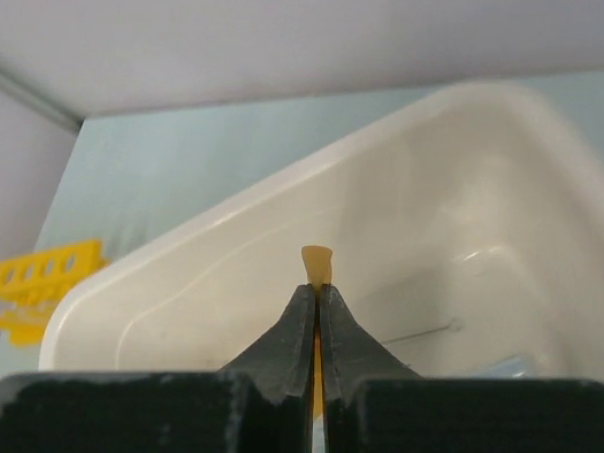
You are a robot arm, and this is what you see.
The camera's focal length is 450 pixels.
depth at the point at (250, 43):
18.8 in.
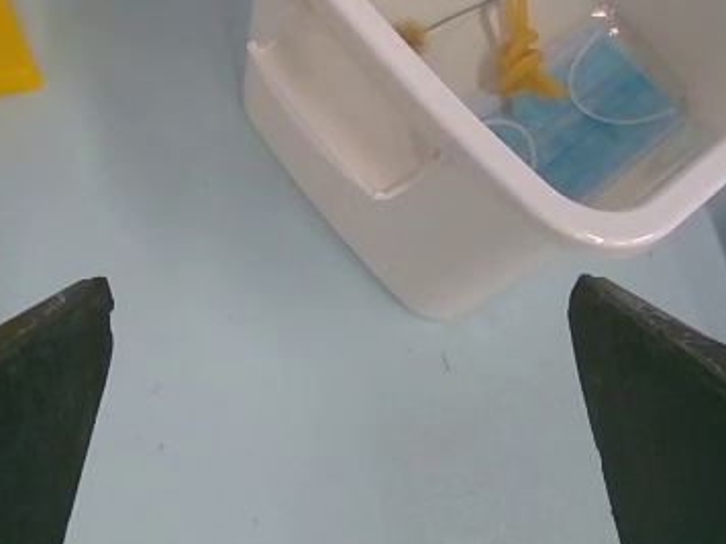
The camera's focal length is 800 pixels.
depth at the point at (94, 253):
16.1 in.
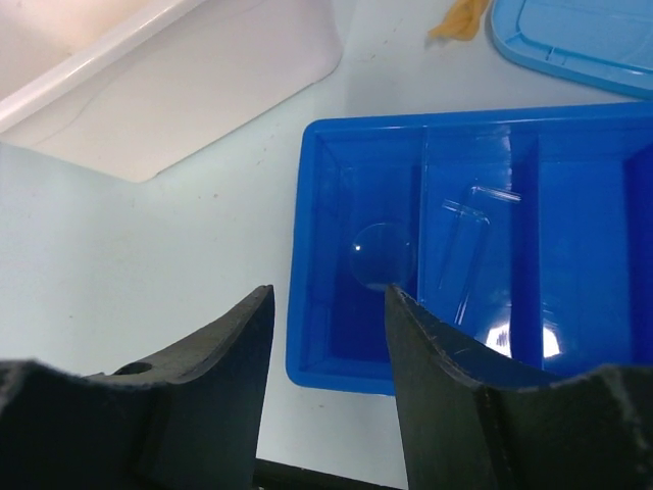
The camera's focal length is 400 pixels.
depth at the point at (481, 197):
13.5 in.
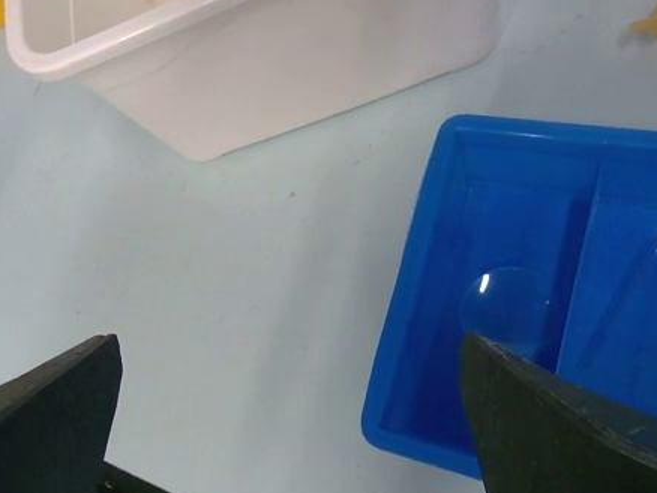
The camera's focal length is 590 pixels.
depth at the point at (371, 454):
15.3 in.
